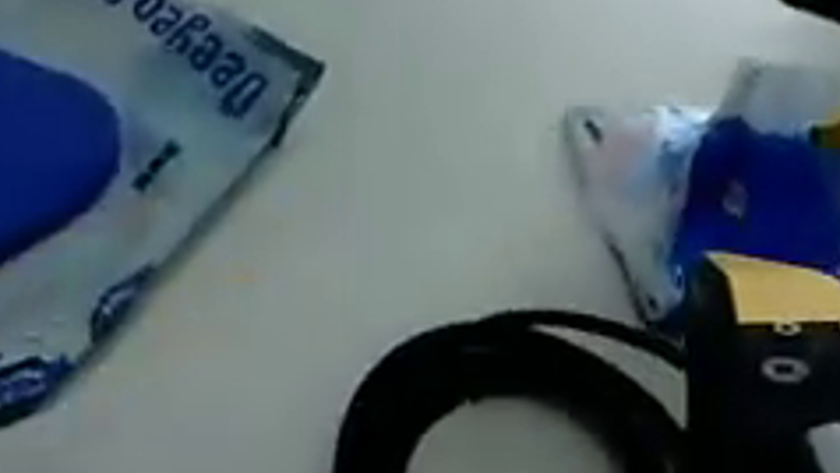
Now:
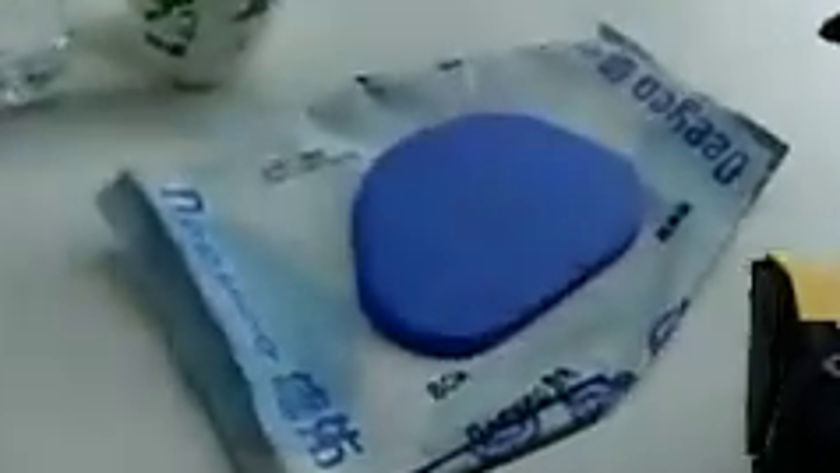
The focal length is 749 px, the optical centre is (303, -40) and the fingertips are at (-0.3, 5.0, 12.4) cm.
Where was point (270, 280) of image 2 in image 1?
out of view
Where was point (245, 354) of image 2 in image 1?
out of view
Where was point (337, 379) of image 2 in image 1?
out of view
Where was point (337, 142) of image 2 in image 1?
out of view
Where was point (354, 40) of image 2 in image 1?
out of view
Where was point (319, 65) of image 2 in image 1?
out of view
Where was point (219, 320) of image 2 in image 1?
out of view
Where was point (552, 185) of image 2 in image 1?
[4, 127]
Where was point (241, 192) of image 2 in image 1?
out of view
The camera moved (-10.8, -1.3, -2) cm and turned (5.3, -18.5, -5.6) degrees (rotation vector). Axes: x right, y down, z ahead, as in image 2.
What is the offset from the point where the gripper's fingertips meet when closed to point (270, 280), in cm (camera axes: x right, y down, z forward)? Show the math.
In image 1: out of view, so can't triangulate
Depth by eye ≈ 18.9 cm
Right of the camera ≈ -0.9 cm
Down from the camera ≈ 8.6 cm
Offset = (right, down, depth) - fingertips = (-0.9, 8.6, 18.9) - (-0.3, 5.0, 12.4) = (-0.6, 3.6, 6.5) cm
Between the fingers? no
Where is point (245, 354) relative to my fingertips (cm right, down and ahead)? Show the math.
In image 1: out of view, so can't triangulate
Depth by eye ≈ 16.1 cm
Right of the camera ≈ -1.4 cm
Down from the camera ≈ 9.4 cm
Offset = (right, down, depth) - fingertips = (-1.4, 9.4, 16.1) - (-0.3, 5.0, 12.4) = (-1.1, 4.4, 3.7) cm
Between the fingers? no
